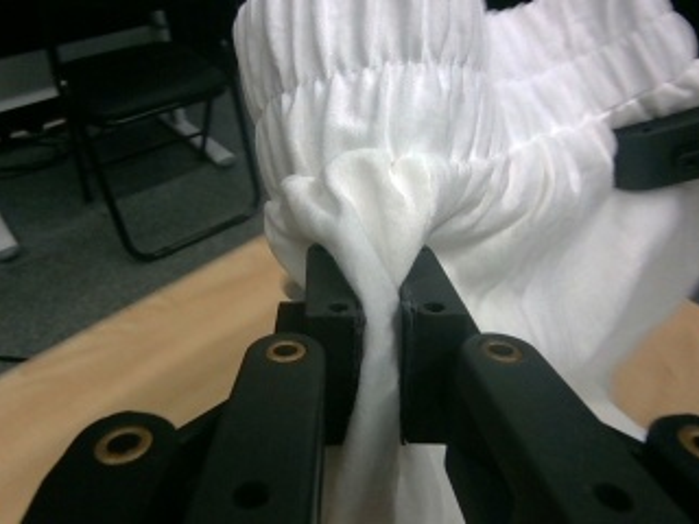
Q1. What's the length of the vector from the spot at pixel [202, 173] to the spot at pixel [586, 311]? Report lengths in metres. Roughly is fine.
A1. 1.65 m

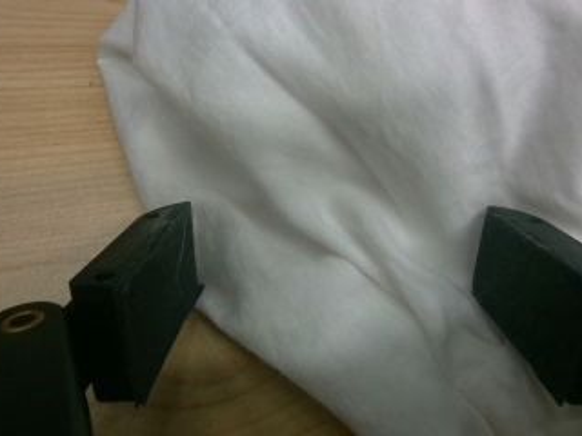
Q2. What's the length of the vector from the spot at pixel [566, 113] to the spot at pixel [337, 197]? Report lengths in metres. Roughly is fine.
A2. 0.07 m

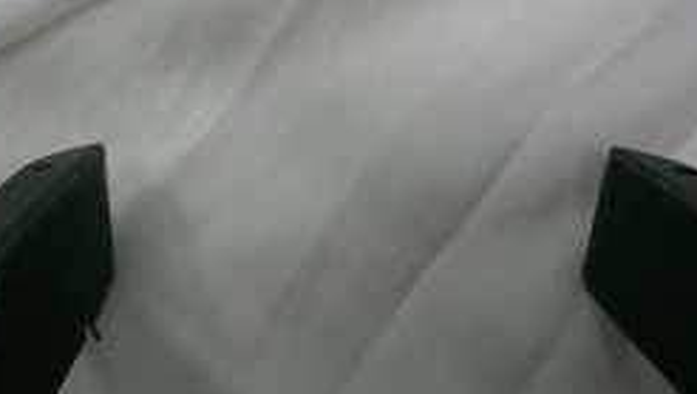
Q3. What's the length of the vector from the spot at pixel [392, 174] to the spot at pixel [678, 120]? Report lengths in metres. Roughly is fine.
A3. 0.07 m

